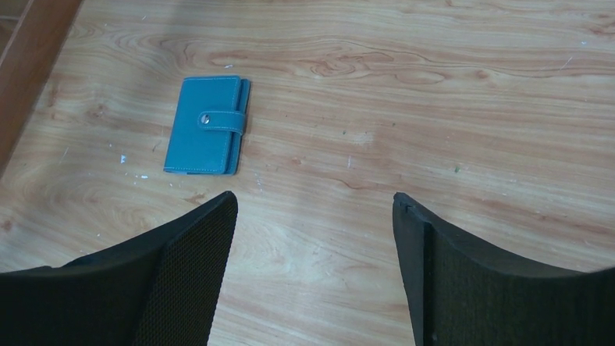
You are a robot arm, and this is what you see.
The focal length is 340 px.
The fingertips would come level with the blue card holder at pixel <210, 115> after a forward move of 16 centimeters.
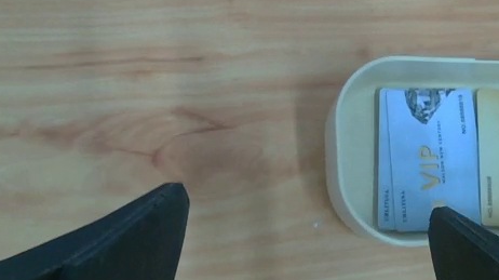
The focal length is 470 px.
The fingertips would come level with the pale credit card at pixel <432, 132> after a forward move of 11 centimeters.
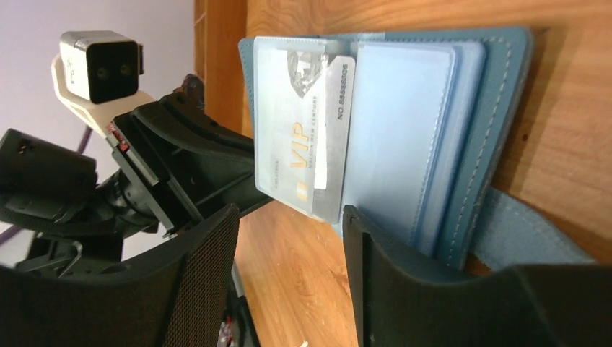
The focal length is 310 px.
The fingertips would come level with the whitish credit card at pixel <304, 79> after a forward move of 5 centimeters.
